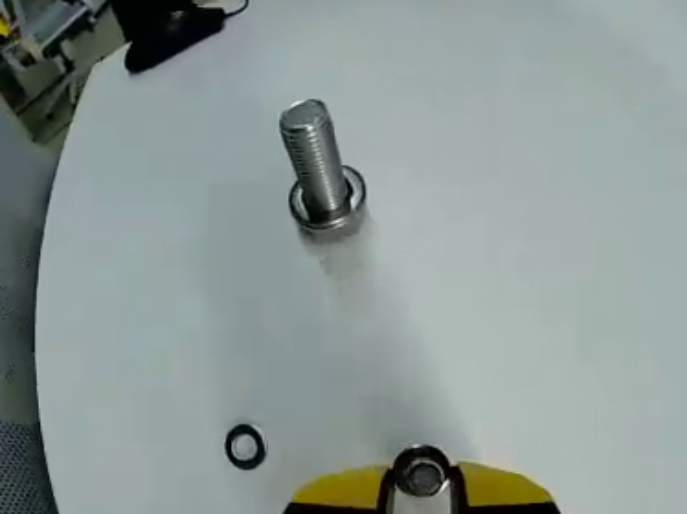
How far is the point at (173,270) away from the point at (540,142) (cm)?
About 21.5 cm apart.
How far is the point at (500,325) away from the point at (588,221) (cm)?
About 7.7 cm apart.
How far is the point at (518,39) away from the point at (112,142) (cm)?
About 33.5 cm apart.
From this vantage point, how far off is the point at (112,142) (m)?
I'd say 0.270 m.
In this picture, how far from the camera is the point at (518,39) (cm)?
Somewhere near 25.4 cm.
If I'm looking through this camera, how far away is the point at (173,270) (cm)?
Depth: 19.3 cm.
